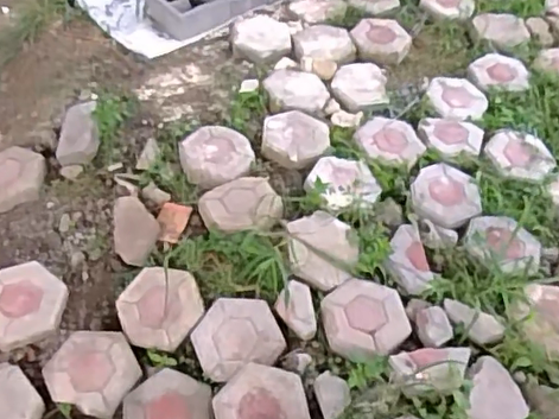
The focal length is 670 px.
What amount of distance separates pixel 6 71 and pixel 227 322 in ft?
3.825

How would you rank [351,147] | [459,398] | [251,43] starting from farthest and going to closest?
[251,43]
[351,147]
[459,398]

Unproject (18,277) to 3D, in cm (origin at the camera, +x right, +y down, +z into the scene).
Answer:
(-63.8, 16.3, 163.5)

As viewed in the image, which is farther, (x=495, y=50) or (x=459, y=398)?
(x=495, y=50)

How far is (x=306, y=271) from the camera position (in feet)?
5.545

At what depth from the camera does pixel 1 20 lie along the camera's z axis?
2223 millimetres

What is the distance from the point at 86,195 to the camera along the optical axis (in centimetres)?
185.6

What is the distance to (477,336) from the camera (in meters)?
1.615

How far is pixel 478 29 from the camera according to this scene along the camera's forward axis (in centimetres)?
243.0

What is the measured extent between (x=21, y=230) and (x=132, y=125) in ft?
1.403

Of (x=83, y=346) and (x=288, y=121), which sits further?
(x=288, y=121)

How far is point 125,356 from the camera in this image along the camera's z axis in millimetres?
1602

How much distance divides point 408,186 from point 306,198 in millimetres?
319

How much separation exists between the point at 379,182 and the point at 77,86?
0.975 meters

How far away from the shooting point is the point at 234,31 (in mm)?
2280

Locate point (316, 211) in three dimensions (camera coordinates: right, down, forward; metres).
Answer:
(0.099, 0.004, 1.809)

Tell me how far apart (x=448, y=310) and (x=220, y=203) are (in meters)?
0.641

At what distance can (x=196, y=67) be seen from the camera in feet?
7.252

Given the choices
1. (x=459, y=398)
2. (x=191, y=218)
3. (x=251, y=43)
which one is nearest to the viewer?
(x=459, y=398)

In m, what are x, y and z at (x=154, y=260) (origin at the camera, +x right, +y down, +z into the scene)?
(-0.319, 0.128, 1.713)

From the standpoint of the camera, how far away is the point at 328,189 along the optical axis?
1786 millimetres

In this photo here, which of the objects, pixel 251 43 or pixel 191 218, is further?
pixel 251 43

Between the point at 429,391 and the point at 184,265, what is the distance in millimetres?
648
